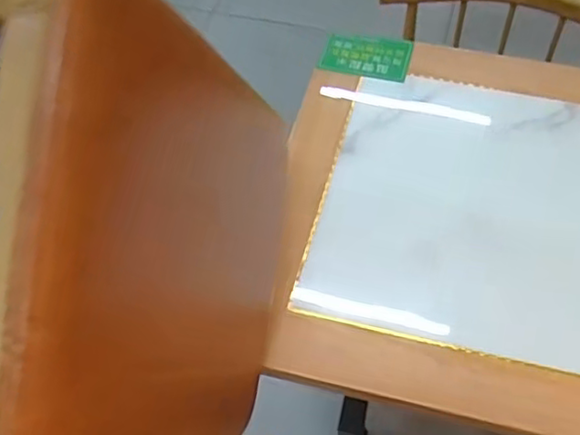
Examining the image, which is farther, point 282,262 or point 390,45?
point 390,45

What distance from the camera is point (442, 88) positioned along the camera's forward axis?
98.6 centimetres

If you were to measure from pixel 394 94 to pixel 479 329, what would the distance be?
0.38 m

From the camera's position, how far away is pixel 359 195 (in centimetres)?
90.8

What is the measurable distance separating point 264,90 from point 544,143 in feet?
4.43

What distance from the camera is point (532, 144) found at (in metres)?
0.90

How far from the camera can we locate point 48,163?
1.400ft

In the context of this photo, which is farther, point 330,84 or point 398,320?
point 330,84

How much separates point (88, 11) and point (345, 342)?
1.730 ft

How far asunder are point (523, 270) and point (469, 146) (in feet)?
0.67

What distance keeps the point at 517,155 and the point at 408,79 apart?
21.4 cm

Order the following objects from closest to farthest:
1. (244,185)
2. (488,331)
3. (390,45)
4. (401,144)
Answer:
(244,185) < (488,331) < (401,144) < (390,45)

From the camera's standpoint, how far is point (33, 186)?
426mm

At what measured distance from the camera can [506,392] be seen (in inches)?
30.45

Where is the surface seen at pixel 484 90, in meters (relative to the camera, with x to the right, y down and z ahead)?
(0.298, -0.194, 0.974)

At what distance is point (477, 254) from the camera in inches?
33.39

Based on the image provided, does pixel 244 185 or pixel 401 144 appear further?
pixel 401 144

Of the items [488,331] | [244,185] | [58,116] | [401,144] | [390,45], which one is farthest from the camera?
[390,45]

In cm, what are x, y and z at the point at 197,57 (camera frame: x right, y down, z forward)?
(-7.9, -13.8, 56.0)

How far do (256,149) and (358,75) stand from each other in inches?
16.38

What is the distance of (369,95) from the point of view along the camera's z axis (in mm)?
989

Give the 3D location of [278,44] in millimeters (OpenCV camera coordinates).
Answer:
(-38, -564, 2106)

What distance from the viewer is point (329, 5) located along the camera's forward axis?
2068mm
